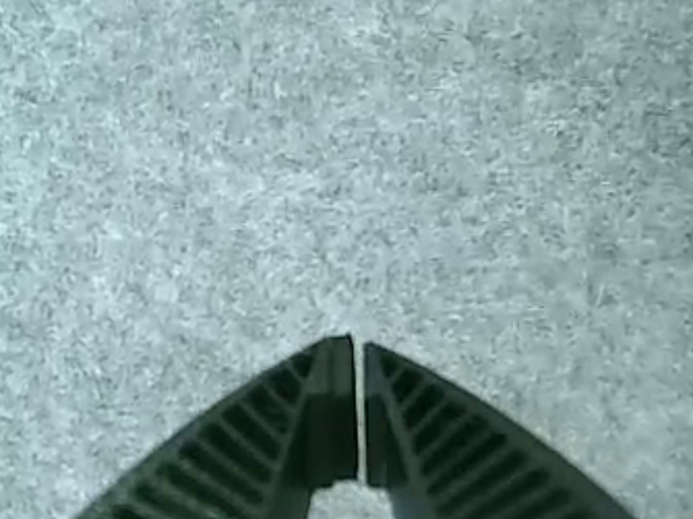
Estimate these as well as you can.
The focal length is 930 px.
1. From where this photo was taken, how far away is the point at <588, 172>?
About 22.4 cm.
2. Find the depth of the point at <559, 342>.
Around 23.0 cm.
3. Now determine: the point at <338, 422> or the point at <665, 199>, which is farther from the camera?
My answer is the point at <665, 199>.
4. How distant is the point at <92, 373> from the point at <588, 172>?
The distance is about 16.0 cm.
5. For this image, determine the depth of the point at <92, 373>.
Roughly 29.0 cm.
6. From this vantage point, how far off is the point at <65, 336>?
It's about 29.3 cm away.
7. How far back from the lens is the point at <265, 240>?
Depth: 26.2 cm.
